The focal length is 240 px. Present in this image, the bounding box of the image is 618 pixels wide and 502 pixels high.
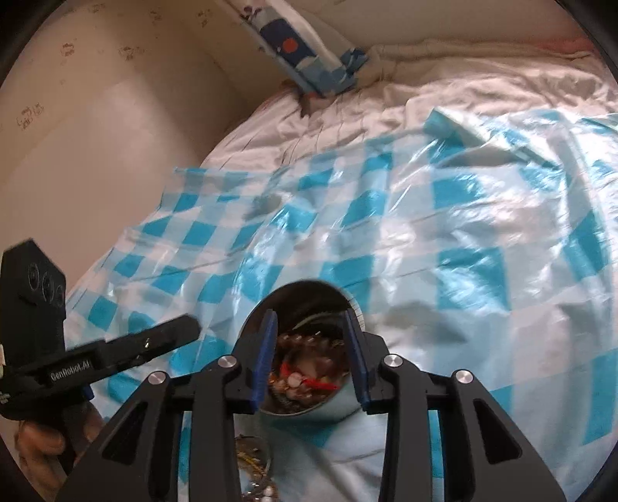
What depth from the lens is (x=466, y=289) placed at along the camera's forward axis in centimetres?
14.2

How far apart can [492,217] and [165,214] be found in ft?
1.868

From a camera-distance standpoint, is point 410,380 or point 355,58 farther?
point 355,58

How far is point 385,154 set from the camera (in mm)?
335

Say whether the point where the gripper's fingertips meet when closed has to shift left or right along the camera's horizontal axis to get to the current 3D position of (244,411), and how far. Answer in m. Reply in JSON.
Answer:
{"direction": "left", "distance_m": 0.022}

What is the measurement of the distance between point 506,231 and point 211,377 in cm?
21.8

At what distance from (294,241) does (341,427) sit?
0.723 ft

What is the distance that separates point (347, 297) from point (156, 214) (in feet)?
1.708

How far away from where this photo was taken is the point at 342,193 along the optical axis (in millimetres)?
329

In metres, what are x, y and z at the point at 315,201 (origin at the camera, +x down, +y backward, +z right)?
(-0.087, -0.355, 0.007)

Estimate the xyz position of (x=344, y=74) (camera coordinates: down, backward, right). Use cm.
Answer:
(-61.8, -61.2, 11.2)

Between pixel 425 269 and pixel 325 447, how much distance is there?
5.97 inches

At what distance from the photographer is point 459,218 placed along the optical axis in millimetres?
183

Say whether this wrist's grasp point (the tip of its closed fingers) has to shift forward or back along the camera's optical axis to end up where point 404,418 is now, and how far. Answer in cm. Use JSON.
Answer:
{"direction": "back", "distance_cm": 7.9}

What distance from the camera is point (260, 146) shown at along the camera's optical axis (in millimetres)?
574

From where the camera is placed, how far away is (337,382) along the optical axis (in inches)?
5.62

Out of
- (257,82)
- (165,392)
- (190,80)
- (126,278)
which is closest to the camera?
(165,392)

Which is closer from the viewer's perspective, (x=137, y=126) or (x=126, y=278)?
(x=126, y=278)

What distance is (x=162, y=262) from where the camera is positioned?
0.372 metres

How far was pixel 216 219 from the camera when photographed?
0.441 meters

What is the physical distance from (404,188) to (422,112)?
0.221 m

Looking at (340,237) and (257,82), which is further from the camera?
(257,82)

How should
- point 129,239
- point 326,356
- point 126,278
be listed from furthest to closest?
point 129,239
point 126,278
point 326,356

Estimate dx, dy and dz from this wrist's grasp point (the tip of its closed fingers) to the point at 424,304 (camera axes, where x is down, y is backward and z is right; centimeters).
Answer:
(-0.5, -2.5, 8.0)

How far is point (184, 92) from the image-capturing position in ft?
2.391

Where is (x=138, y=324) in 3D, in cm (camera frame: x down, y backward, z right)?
(9.9, -28.3, -26.2)

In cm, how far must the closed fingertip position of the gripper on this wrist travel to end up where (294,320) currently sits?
5.9
